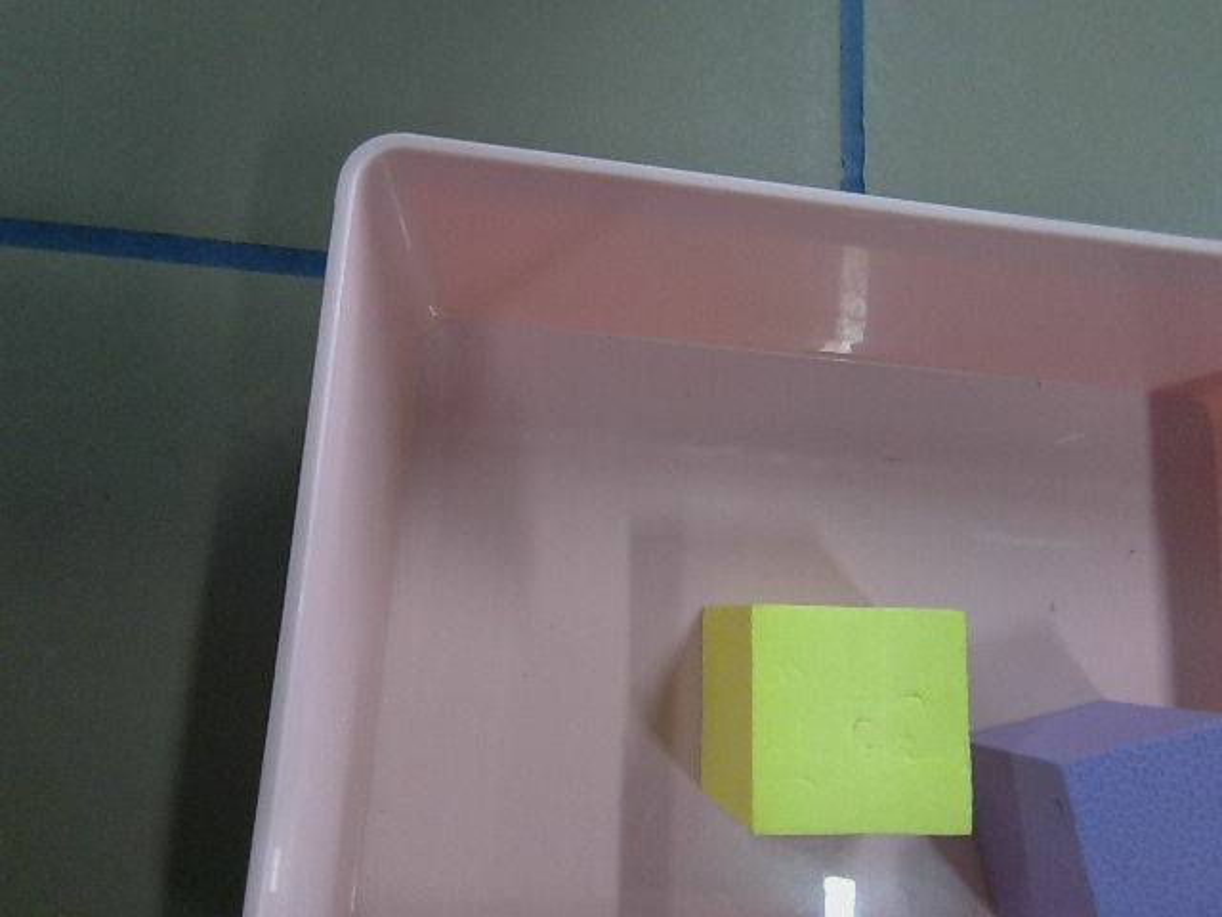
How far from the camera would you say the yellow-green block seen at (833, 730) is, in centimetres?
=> Close to 24.7 cm.
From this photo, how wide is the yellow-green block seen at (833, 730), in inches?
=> Looks like 3.1 in.
